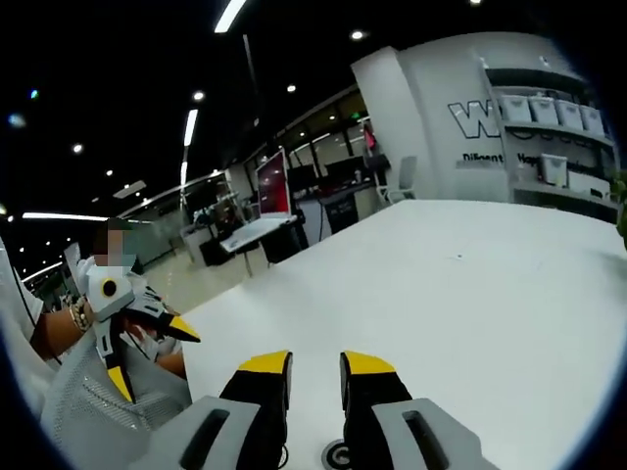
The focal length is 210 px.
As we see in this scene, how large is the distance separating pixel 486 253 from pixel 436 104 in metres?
1.822

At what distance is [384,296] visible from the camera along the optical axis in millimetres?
367

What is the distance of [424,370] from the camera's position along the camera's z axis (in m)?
0.198

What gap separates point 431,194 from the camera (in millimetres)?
1721

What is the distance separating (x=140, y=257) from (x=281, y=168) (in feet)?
17.355

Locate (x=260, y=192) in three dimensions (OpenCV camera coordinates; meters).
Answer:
(-0.255, -0.257, 0.896)

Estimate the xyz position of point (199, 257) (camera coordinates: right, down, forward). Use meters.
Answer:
(-2.180, 0.154, 3.440)

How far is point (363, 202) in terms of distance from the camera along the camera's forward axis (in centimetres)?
229.6

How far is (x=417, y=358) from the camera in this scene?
219 mm

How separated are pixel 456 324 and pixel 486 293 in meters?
0.102

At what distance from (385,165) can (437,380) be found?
2.326 m

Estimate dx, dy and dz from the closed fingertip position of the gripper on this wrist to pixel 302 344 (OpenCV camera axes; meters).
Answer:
(-0.026, 0.091, 0.181)

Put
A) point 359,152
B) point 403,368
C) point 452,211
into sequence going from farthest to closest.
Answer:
point 359,152 > point 452,211 > point 403,368

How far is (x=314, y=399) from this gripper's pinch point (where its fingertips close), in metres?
0.146

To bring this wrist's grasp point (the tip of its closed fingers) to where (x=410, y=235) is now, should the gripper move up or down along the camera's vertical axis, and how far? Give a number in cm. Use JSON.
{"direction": "up", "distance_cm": 10.3}

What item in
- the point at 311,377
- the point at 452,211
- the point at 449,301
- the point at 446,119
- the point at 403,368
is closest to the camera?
the point at 403,368

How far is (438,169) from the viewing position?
1591mm

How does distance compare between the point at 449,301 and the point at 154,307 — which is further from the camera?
the point at 449,301

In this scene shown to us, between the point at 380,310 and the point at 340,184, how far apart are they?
2.358 m

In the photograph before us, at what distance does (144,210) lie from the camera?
367.5 centimetres

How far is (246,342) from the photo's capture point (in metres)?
0.335

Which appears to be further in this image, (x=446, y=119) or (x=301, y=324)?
(x=446, y=119)

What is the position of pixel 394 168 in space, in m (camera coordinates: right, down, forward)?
(0.857, -0.877, 2.039)

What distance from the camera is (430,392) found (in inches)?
6.57

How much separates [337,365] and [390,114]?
230.4 centimetres

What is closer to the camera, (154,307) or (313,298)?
(154,307)

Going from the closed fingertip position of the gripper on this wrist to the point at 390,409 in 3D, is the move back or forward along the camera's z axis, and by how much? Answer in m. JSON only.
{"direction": "back", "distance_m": 0.076}
